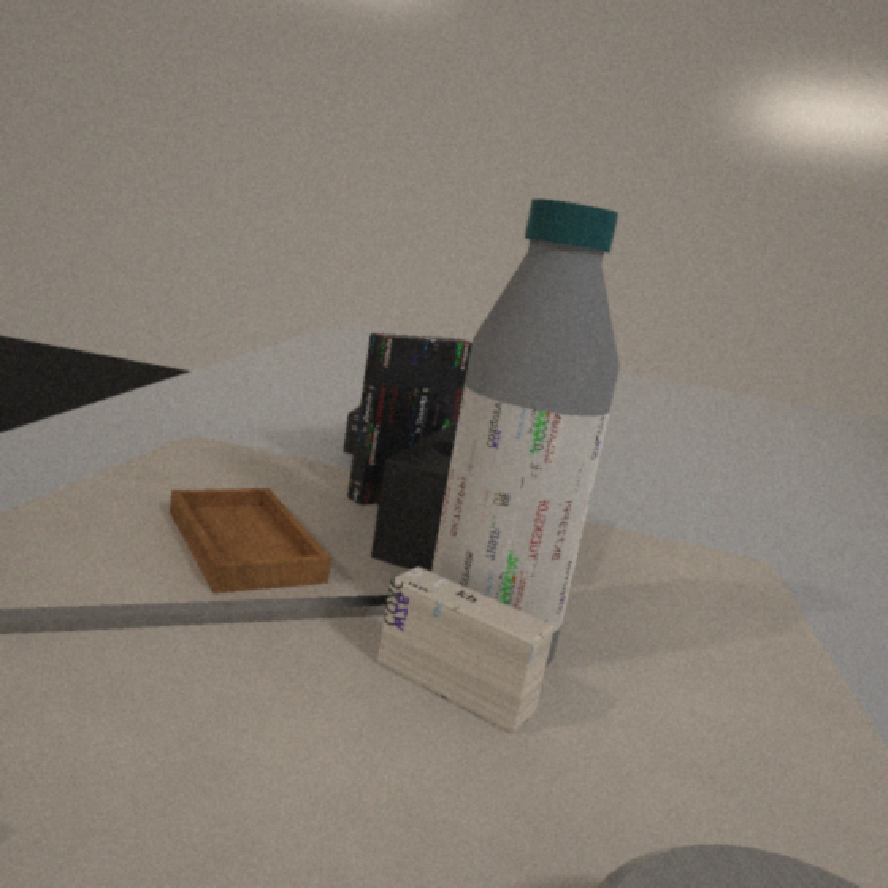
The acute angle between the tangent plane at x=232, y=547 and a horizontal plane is 0°.
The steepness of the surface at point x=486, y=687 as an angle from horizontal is 90°.
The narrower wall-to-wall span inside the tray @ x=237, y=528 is 4 centimeters.
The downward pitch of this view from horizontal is 14°.
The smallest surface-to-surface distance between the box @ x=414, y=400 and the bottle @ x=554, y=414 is 12 centimeters.
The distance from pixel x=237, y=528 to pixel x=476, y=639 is 15 centimeters.
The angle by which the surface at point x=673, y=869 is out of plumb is 90°.
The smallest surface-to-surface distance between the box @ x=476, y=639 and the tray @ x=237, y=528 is 6 centimeters.
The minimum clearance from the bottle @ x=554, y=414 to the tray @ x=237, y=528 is 5 centimeters.
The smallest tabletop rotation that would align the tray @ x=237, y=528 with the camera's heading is 33°.
